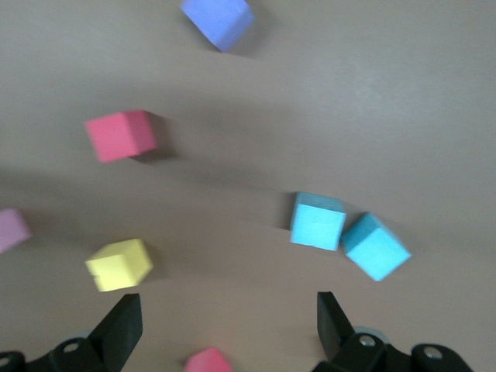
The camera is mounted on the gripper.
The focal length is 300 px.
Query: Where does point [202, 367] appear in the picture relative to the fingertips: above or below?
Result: below
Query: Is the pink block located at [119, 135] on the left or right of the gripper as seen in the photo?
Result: left
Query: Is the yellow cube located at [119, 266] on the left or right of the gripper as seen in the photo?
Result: left
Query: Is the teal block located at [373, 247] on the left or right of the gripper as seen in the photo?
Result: right
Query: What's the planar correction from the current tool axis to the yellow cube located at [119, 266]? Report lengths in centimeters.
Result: left by 19.1 cm, down by 10.0 cm
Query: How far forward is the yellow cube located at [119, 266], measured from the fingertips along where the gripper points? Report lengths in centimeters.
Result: ~29.7 cm
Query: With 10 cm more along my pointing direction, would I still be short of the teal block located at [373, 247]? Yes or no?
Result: yes
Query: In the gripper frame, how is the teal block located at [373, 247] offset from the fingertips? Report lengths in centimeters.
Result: right by 18.1 cm, down by 5.0 cm, forward by 23.7 cm
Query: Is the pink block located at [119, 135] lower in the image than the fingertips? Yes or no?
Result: no
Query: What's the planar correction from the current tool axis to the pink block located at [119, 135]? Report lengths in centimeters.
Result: left by 16.4 cm, up by 10.2 cm
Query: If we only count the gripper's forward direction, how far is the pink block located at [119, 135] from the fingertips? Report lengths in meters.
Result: ~0.259 m
